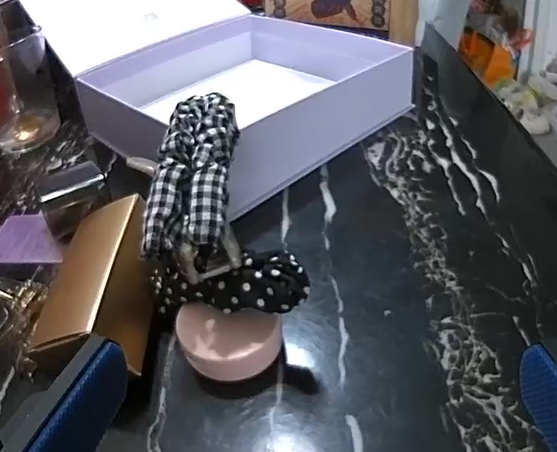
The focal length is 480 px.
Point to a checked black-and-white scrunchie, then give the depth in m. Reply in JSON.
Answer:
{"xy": [181, 175], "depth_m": 0.206}

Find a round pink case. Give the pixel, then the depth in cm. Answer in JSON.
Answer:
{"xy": [230, 345], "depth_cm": 20.7}

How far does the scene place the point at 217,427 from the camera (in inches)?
7.80

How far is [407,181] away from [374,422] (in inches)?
7.31

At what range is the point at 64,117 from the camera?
18.86 inches

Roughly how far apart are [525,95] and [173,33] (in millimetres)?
1860

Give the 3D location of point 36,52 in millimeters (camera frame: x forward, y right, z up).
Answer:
(386, -230, 157)

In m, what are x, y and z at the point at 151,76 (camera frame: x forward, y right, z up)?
(0.460, -0.131, 0.150)

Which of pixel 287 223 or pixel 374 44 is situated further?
pixel 374 44

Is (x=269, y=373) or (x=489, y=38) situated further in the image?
(x=489, y=38)

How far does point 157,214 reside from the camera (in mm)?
194

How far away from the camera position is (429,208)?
0.302 meters

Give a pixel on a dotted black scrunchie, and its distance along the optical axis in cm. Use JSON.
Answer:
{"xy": [249, 283], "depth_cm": 20.1}

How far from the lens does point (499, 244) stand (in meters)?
0.268

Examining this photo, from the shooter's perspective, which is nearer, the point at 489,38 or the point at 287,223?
the point at 287,223

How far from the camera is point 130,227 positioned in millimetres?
245

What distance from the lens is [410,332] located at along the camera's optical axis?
0.227 m

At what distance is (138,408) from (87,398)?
0.415 feet

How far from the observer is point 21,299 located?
224mm

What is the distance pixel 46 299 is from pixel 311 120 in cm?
20.9
